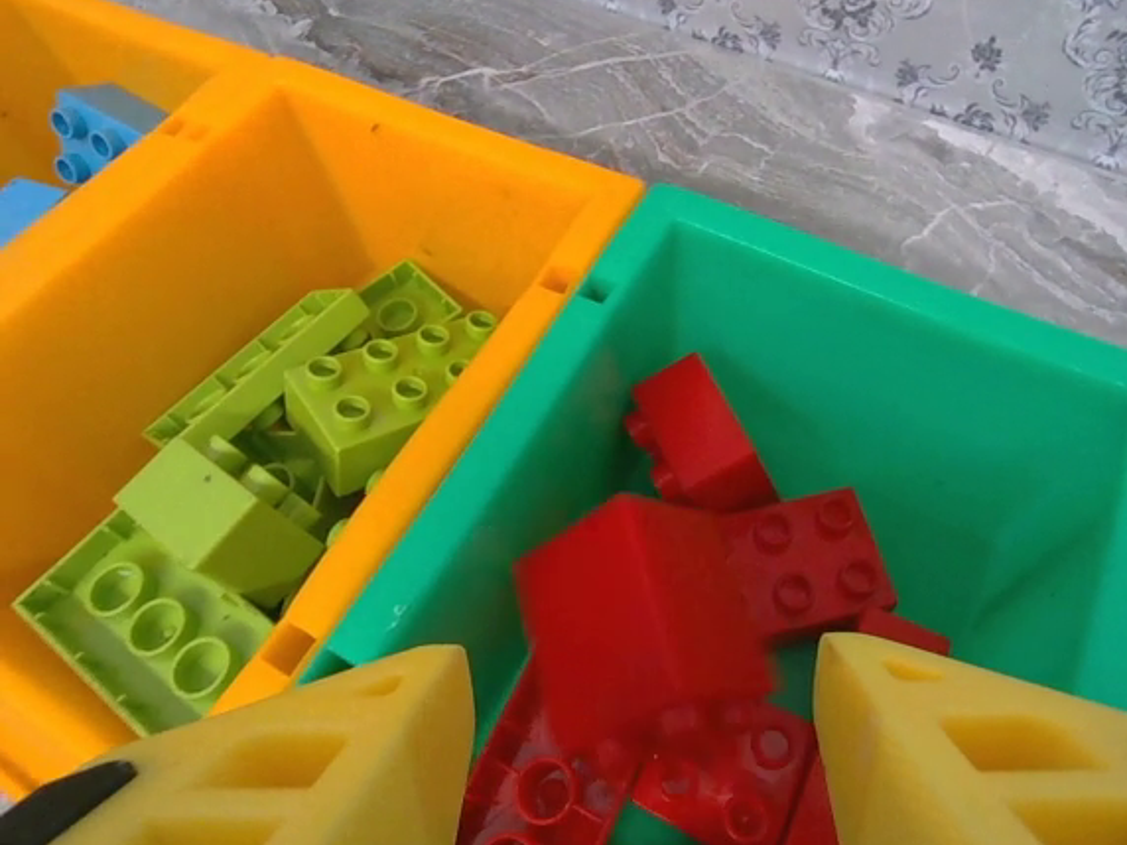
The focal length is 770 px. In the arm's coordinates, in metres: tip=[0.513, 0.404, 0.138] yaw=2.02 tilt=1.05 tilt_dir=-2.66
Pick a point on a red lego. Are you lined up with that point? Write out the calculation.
Red lego: pixel (706, 467)
Where the gripper would land if lowered straight down: (666, 775)
Offset right in the image ≈ 0.012 m
Offset up in the image ≈ 0.062 m
Image right, in the arm's axes = (cos(yaw), sin(yaw)) = (cos(2.02), sin(2.02)) = (-0.434, 0.901)
Image up, in the arm's axes = (-sin(yaw), cos(yaw)) = (-0.901, -0.434)
Move = offset right × image right + offset up × image up = 0.012 × (-0.434, 0.901) + 0.062 × (-0.901, -0.434) = (-0.061, -0.016) m
New position = tip + move = (0.513, 0.404) + (-0.061, -0.016) = (0.452, 0.388) m
Length of the move = √((-0.061)² + (-0.016)²) = 0.063 m
Lined up (within 0.02 m)? 0.063 ≥ 0.02, so no
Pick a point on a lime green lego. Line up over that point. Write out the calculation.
Lime green lego: pixel (146, 629)
Where the gripper would land if lowered straight down: (666, 775)
Offset right in the image ≈ -0.118 m
Offset up in the image ≈ 0.030 m
Image right, in the arm's axes = (cos(yaw), sin(yaw)) = (cos(2.02), sin(2.02)) = (-0.434, 0.901)
Image up, in the arm's axes = (-sin(yaw), cos(yaw)) = (-0.901, -0.434)
Move = offset right × image right + offset up × image up = -0.118 × (-0.434, 0.901) + 0.030 × (-0.901, -0.434) = (0.024, -0.119) m
New position = tip + move = (0.513, 0.404) + (0.024, -0.119) = (0.537, 0.285) m
Length of the move = √(0.024² + (-0.119)²) = 0.121 m
Lined up already (within 0.02 m)? 0.121 ≥ 0.02, so no
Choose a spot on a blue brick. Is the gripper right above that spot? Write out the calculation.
Blue brick: pixel (99, 119)
Where the gripper would land if lowered straight down: (666, 775)
Offset right in the image ≈ -0.173 m
Offset up in the image ≈ 0.185 m
Image right, in the arm's axes = (cos(yaw), sin(yaw)) = (cos(2.02), sin(2.02)) = (-0.434, 0.901)
Image up, in the arm's axes = (-sin(yaw), cos(yaw)) = (-0.901, -0.434)
Move = offset right × image right + offset up × image up = -0.173 × (-0.434, 0.901) + 0.185 × (-0.901, -0.434) = (-0.092, -0.236) m
New position = tip + move = (0.513, 0.404) + (-0.092, -0.236) = (0.421, 0.168) m
Length of the move = √((-0.092)² + (-0.236)²) = 0.253 m
Lined up (within 0.02 m)? 0.253 ≥ 0.02, so no
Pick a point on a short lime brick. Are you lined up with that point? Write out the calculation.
Short lime brick: pixel (225, 513)
Where the gripper would land if lowered straight down: (666, 775)
Offset right in the image ≈ -0.093 m
Offset up in the image ≈ 0.048 m
Image right, in the arm's axes = (cos(yaw), sin(yaw)) = (cos(2.02), sin(2.02)) = (-0.434, 0.901)
Image up, in the arm's axes = (-sin(yaw), cos(yaw)) = (-0.901, -0.434)
Move = offset right × image right + offset up × image up = -0.093 × (-0.434, 0.901) + 0.048 × (-0.901, -0.434) = (-0.003, -0.105) m
New position = tip + move = (0.513, 0.404) + (-0.003, -0.105) = (0.510, 0.299) m
Length of the move = √((-0.003)² + (-0.105)²) = 0.105 m
Lined up (within 0.02 m)? 0.105 ≥ 0.02, so no
